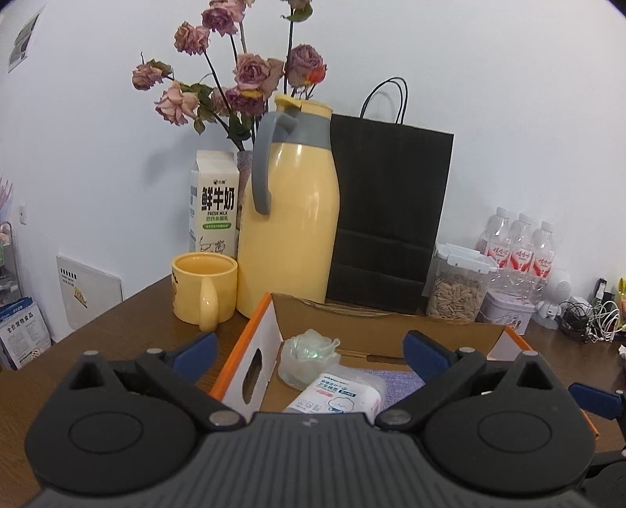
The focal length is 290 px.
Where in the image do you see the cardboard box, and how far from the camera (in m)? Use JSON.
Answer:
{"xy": [250, 340], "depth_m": 0.253}

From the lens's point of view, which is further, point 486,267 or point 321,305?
point 486,267

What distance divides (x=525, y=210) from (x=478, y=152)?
0.168 metres

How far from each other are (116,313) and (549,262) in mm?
815

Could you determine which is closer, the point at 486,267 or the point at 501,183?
the point at 486,267

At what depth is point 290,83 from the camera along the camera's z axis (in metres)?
0.392

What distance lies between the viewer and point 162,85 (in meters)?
0.595

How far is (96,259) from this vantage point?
2.581ft

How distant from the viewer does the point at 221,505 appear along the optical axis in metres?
0.034

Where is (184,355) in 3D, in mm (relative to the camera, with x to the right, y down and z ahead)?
(-51, 38, 106)

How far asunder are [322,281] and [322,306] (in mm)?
87

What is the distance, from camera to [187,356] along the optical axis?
0.352 ft

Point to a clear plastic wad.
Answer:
[309,358]

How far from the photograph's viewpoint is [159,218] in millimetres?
693

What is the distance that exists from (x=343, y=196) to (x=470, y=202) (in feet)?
0.930

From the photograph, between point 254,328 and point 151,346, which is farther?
point 151,346

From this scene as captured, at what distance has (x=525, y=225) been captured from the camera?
1.653ft

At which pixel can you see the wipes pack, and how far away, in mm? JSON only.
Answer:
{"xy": [339, 395], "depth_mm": 223}

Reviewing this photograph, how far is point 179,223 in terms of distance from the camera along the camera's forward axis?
684mm

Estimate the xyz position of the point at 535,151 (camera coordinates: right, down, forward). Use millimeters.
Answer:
(498, -244, 472)

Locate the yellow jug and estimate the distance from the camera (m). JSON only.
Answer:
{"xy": [290, 211], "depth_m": 0.360}

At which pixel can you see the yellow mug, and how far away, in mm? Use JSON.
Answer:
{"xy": [204, 289], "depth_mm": 334}
